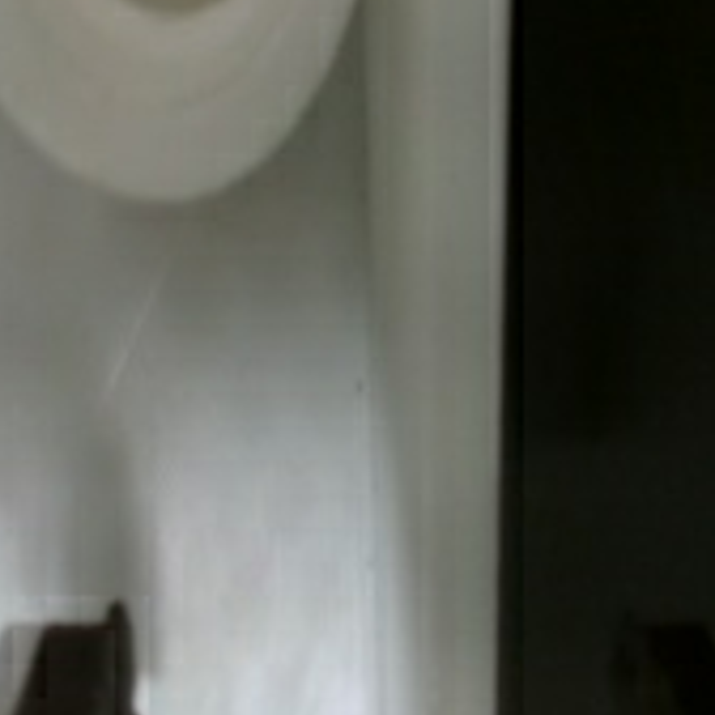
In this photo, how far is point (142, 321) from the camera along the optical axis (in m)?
0.08

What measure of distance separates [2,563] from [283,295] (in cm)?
4.0

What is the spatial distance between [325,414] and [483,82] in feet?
0.10

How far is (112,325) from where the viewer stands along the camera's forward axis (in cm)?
7.8

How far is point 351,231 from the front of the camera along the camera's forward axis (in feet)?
0.27

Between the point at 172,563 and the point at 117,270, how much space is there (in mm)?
23

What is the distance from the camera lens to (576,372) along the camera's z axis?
85 mm

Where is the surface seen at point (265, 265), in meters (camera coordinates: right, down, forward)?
(-0.011, -0.006, 0.080)

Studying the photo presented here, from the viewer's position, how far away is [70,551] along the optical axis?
83mm

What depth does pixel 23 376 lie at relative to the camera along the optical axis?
0.08 meters

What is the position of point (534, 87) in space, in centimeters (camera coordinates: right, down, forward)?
(2.0, -1.7, 7.6)

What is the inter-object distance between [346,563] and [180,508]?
23mm

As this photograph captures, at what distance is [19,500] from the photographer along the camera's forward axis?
81mm

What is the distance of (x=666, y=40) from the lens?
0.08m

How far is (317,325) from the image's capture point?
0.272 ft

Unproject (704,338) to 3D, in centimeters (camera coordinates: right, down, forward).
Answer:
(4.3, -0.1, 8.7)

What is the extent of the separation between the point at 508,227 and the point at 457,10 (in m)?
0.01
